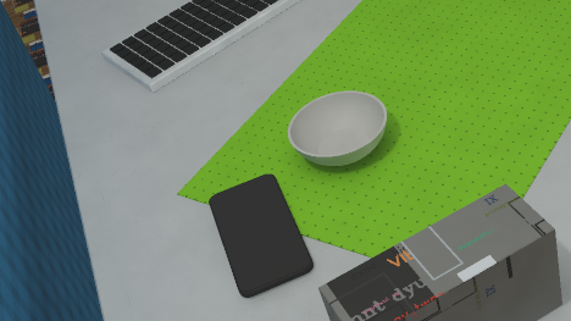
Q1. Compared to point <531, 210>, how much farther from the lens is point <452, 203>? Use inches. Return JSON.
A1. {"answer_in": 6.3}

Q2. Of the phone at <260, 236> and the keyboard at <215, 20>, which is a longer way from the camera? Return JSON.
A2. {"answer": "keyboard"}

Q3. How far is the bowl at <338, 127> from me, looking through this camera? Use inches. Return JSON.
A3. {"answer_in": 38.0}

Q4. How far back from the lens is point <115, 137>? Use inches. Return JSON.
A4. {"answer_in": 42.2}

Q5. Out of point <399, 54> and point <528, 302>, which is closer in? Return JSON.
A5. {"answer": "point <528, 302>"}

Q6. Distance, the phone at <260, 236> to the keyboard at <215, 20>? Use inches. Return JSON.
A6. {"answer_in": 16.5}

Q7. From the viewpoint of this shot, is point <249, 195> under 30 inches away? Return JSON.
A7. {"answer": false}

